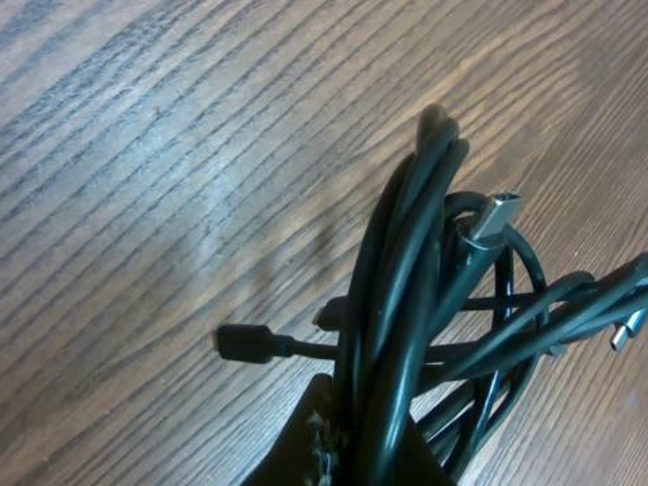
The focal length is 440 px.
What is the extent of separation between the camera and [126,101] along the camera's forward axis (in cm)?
17.8

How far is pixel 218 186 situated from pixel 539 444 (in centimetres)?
24.2

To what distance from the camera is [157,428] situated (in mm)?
183

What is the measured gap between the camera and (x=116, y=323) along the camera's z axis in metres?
0.177

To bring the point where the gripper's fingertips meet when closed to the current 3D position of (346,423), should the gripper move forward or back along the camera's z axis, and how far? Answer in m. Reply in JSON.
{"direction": "back", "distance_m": 0.020}

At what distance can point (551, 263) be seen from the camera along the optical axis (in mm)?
262

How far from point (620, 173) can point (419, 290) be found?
0.946 ft

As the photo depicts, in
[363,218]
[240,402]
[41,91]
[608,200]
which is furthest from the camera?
[608,200]

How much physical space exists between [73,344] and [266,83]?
132mm

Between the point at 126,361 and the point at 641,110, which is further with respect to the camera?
the point at 641,110

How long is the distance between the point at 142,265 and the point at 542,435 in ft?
0.812

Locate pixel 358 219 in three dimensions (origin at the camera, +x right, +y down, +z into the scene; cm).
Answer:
(1.7, -1.2, 21.4)

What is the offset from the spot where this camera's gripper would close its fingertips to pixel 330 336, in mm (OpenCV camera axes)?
(-4, 11, 114)

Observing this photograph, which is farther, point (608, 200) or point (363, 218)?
point (608, 200)

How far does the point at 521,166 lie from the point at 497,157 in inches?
0.77

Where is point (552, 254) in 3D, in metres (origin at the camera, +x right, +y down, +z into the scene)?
(0.143, 0.007, 0.263)

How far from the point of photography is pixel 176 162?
18.5cm

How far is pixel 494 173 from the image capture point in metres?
0.245

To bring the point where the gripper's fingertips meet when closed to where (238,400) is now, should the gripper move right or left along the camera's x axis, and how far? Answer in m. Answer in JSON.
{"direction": "left", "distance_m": 0.044}

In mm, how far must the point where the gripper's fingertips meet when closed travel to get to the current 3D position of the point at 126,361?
119

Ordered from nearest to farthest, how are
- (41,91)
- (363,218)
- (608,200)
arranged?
(41,91)
(363,218)
(608,200)

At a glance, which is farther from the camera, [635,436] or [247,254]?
[635,436]

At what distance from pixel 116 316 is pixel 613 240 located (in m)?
0.300

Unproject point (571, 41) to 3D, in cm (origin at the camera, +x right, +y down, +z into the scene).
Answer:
(16.0, -13.0, 26.9)

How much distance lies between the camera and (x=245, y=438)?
0.641 ft

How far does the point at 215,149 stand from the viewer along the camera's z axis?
0.625 ft

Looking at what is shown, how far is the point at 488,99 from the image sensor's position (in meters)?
0.243
